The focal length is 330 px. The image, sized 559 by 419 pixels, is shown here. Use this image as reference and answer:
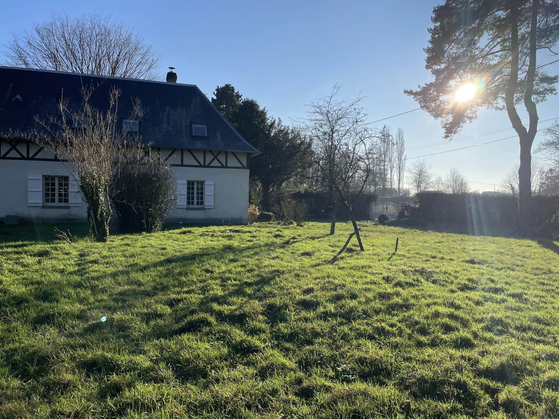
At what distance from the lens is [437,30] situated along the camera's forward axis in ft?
46.7

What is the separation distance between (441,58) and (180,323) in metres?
15.7

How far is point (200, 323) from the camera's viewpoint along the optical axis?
3.67m

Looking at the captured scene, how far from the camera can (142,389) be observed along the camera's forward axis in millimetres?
2467

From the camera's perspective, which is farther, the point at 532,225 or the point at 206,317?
the point at 532,225

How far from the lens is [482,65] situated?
14.4 meters

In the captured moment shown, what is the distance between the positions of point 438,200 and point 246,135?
11.7 metres

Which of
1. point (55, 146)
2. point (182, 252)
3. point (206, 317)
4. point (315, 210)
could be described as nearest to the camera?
point (206, 317)

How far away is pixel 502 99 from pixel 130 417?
18176 mm

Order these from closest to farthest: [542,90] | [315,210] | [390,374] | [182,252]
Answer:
[390,374] < [182,252] < [542,90] < [315,210]

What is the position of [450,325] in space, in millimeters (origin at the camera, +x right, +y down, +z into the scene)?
(1939, 1313, 3760)

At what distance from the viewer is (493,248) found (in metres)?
9.88

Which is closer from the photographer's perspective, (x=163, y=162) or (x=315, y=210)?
(x=163, y=162)

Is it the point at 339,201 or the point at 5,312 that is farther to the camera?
the point at 339,201

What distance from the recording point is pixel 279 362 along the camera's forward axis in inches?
113

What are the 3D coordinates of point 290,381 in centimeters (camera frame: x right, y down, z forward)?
(9, 136, 262)

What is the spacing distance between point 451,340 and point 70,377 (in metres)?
3.51

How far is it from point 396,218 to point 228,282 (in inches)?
699

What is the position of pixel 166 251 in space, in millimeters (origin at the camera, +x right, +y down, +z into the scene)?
(-2516, 928, 7379)

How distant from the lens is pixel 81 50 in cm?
2198

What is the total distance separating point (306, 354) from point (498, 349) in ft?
6.14

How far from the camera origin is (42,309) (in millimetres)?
3949

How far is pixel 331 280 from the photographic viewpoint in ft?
17.4
